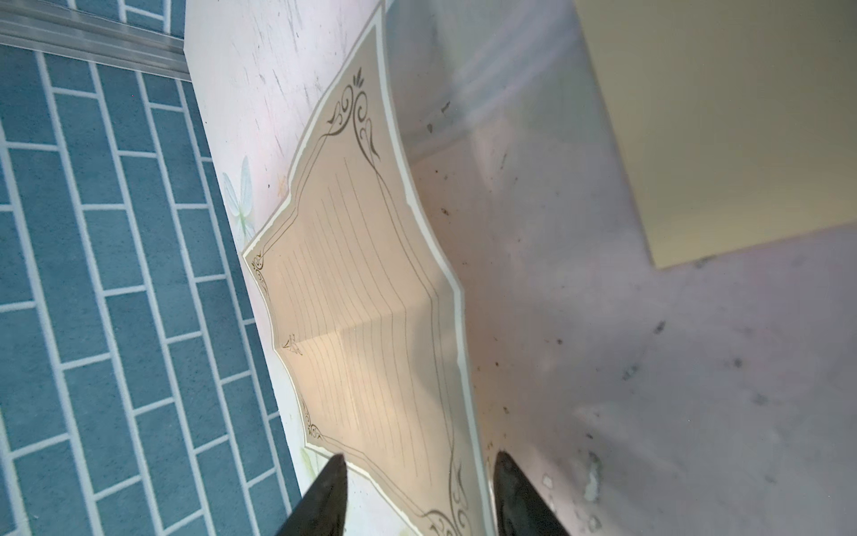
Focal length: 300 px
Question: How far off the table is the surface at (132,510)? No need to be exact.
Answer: ~14 cm

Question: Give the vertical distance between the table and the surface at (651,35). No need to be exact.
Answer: ~0 cm

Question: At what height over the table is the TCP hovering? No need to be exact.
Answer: ~4 cm

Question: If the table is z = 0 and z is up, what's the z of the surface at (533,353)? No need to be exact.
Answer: ~0 cm

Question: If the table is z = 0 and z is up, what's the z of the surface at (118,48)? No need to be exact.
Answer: ~6 cm

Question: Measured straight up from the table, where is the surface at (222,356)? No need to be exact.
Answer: ~3 cm

